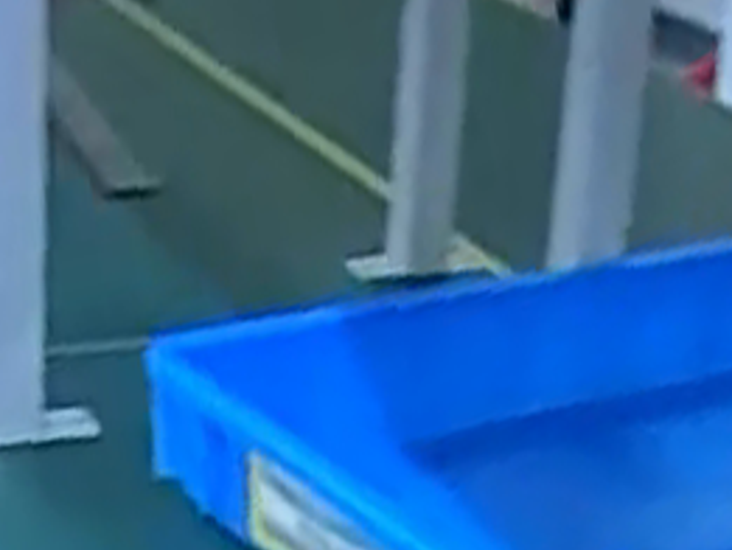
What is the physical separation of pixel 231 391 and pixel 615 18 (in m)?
0.391

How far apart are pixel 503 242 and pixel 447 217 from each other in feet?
0.229

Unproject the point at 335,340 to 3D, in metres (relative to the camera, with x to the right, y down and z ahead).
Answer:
(-0.016, 0.033, 1.079)

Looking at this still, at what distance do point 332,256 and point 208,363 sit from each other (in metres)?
0.413

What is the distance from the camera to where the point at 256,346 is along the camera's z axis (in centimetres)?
103.8

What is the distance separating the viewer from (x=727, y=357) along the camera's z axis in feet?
4.011

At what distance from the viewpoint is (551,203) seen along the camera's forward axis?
1.356 metres

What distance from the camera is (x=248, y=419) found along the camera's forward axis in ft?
3.335

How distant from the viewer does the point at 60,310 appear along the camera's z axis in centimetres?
165.0

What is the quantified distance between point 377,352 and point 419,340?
0.153 ft

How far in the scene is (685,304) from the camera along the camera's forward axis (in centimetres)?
121.9

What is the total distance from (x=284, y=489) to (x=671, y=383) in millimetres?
317

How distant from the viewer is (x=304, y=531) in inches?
37.20

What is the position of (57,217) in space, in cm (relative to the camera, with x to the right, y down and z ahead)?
(-22.1, -4.1, 154.1)

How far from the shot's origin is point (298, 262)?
4.910ft

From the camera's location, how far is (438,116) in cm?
149.4

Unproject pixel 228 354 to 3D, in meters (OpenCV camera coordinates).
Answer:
(-0.066, 0.038, 1.024)
